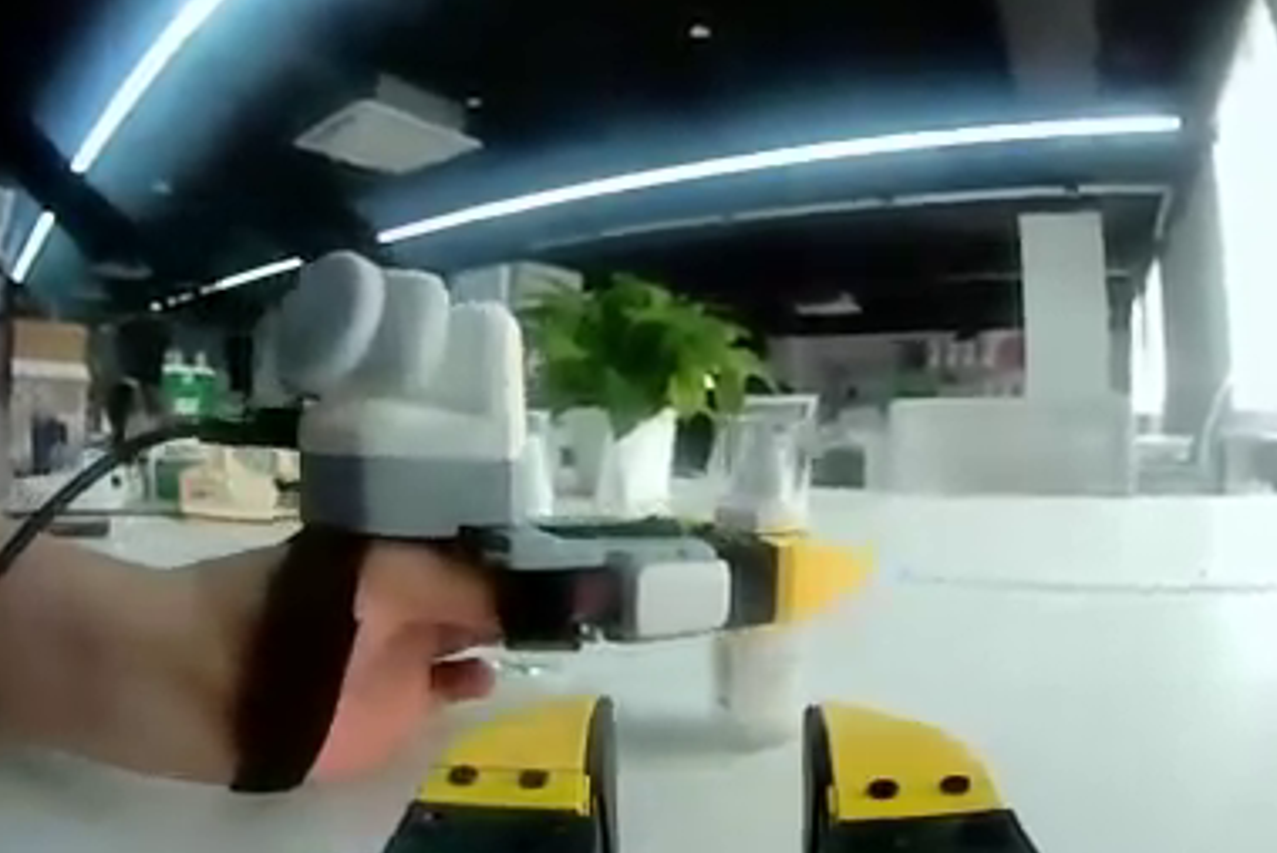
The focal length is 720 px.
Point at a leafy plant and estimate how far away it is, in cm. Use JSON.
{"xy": [625, 345], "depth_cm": 91.7}
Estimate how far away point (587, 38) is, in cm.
303.0
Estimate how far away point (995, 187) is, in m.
4.330
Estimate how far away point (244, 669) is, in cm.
14.3
